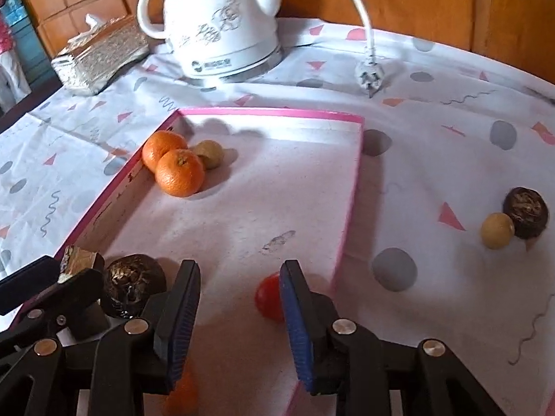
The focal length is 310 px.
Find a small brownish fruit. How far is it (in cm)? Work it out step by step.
Pixel: (209, 154)
Opposite edges: (200, 141), (220, 165)
Size in the image = √((220 - 200)² + (165 - 141)²) = 31 px
Actual size ≈ 2.7 cm
Distance from the camera = focal length × actual size / size in the image = 310 × 2.7 / 31 = 27.0 cm
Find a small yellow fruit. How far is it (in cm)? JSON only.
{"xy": [496, 231], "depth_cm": 14.8}
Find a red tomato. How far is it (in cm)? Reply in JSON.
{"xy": [271, 295], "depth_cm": 15.2}
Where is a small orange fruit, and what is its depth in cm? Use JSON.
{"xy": [181, 397], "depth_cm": 12.4}
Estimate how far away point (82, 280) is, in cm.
13.4
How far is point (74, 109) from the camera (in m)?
0.483
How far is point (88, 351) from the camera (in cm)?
6.9
